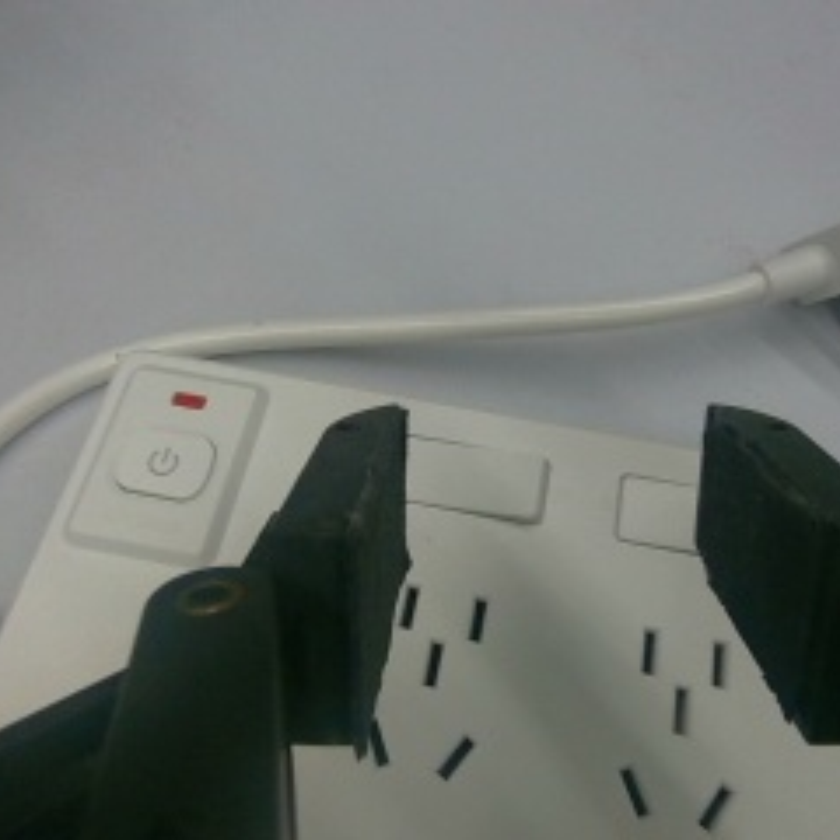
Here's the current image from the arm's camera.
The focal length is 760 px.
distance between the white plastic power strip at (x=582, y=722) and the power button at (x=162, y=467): 4 inches
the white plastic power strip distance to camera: 5 inches
